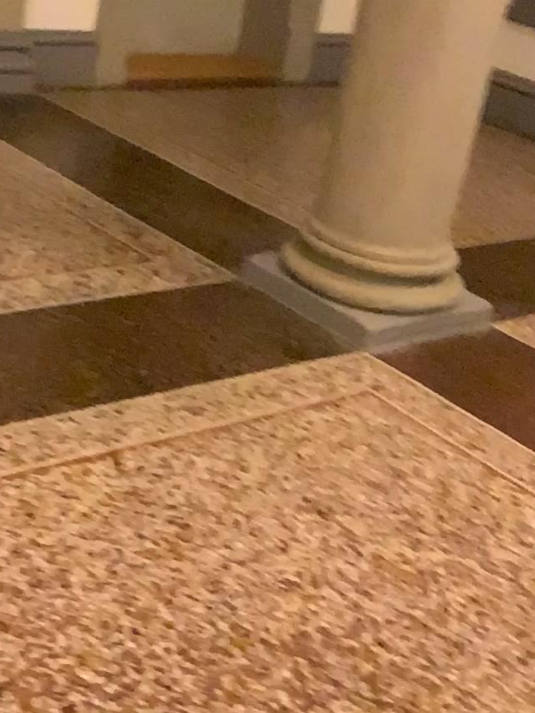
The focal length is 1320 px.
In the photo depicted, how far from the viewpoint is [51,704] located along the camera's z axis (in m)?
2.09

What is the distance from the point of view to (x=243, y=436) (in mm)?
3015

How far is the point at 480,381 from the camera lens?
3.59m

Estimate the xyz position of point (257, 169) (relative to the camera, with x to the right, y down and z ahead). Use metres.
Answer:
(-0.04, -0.70, 4.93)

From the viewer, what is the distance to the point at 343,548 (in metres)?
2.67

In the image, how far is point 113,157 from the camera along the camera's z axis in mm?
4785

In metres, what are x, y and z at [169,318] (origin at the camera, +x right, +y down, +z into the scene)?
(-0.26, -0.10, 3.54)

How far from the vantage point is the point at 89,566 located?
8.00 ft

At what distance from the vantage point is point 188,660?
2254 mm

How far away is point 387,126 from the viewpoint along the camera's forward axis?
3563mm

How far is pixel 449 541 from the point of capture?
2.78m

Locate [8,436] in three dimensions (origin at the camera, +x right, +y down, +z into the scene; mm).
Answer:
(-548, 170, 2801)
